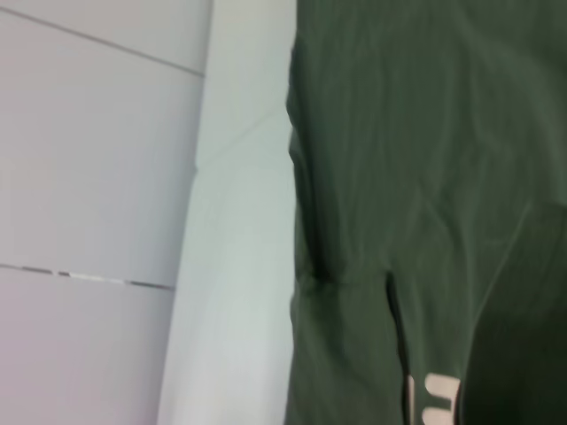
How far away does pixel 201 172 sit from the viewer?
876mm

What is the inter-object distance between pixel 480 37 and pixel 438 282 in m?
0.161

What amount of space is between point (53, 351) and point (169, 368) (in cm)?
18.5

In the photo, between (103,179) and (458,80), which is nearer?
(458,80)

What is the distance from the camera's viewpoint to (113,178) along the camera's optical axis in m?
0.909

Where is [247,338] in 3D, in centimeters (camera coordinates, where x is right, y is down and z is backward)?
(-4.5, 13.7, -59.2)

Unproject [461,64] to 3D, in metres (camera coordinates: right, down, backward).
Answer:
(0.115, -0.100, -0.361)

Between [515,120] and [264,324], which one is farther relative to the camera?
[264,324]

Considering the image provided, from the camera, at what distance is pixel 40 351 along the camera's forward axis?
830 millimetres

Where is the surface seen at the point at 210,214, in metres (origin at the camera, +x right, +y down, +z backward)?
(-0.115, 0.000, -0.790)

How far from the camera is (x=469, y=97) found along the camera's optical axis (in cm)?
34.8

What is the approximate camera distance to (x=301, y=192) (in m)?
0.492

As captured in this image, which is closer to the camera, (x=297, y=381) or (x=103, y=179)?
(x=297, y=381)

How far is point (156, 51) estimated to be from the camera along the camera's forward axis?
963mm

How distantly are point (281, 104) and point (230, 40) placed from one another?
11.36 inches

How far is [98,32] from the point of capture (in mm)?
919

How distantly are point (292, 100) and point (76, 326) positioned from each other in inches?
21.39

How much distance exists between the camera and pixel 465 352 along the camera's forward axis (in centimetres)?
31.0

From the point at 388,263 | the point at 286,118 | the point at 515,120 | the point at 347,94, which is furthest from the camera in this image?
the point at 286,118

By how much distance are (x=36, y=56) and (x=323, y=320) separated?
0.705m

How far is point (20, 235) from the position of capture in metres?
0.836

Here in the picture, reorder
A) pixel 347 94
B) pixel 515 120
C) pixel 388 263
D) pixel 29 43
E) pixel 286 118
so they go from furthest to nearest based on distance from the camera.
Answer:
pixel 29 43 > pixel 286 118 > pixel 347 94 > pixel 388 263 > pixel 515 120

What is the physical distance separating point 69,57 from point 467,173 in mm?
764
